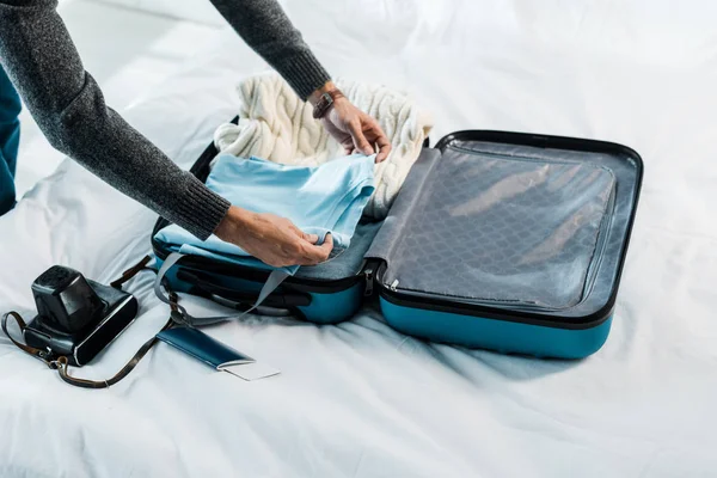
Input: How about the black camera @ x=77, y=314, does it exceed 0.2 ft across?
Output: yes
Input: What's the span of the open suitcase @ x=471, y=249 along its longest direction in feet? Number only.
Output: 2.1
